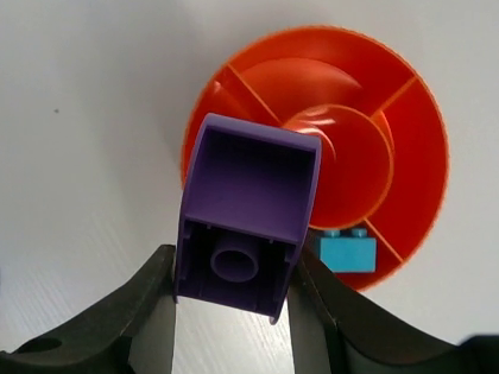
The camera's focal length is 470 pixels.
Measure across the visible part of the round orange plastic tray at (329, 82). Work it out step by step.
True size ≈ 14.4 cm
Edges: (217, 71), (437, 209)
Apparent size = sqrt((437 - 217)^2 + (209 - 71)^2) = 260 px
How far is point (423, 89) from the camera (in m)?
0.252
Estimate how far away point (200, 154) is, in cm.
12.1
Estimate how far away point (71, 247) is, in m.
0.338
